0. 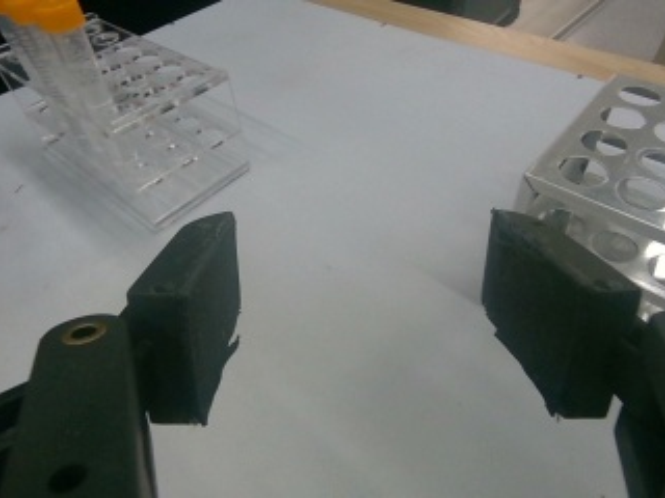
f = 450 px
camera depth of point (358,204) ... 28.4 cm.
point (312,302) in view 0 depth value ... 23.6 cm.
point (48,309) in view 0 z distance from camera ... 24.1 cm.
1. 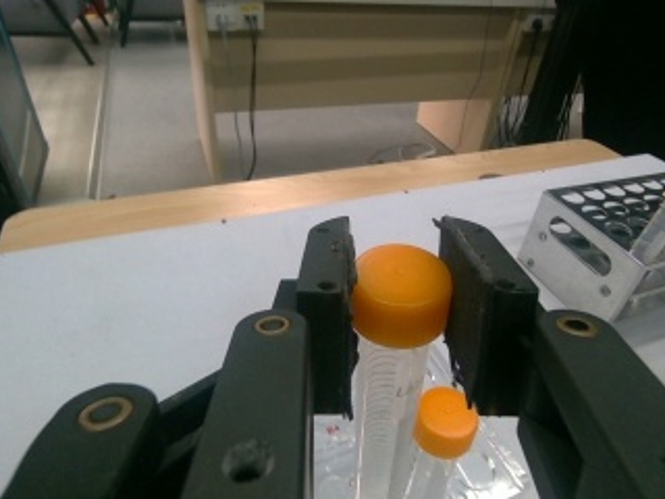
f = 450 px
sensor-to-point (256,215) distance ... 44.3 cm.
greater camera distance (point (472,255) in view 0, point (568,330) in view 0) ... Point (472,255) in view 0.
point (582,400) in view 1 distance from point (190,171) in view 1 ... 194.6 cm.
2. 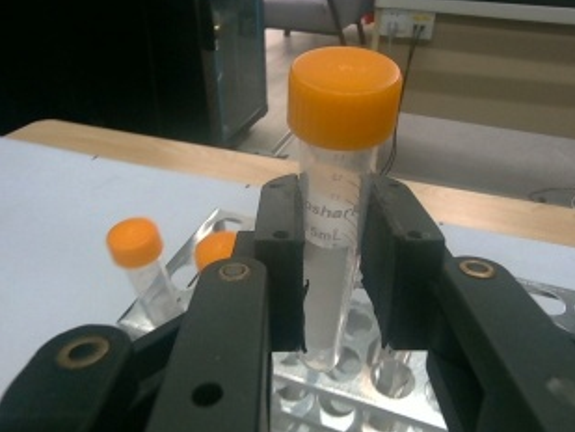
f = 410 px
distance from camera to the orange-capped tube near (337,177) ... 7.7 cm.
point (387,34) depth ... 134.0 cm.
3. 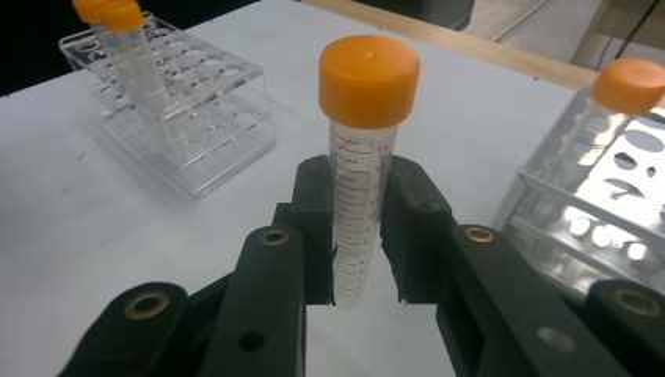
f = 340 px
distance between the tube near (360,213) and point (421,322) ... 12.6 cm.
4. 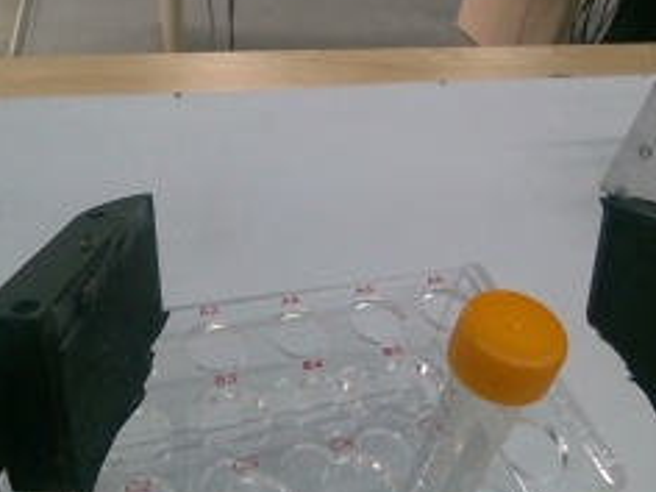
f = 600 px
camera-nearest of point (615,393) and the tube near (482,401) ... The tube near (482,401).
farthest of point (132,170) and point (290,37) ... Point (290,37).
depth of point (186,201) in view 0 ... 28.6 cm.
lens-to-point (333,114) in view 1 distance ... 241.3 cm.
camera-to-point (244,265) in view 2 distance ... 7.6 cm.
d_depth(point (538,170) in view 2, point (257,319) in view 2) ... 169.7 cm.
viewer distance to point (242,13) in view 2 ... 168.0 cm.
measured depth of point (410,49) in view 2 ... 132.6 cm.
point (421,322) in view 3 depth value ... 18.7 cm.
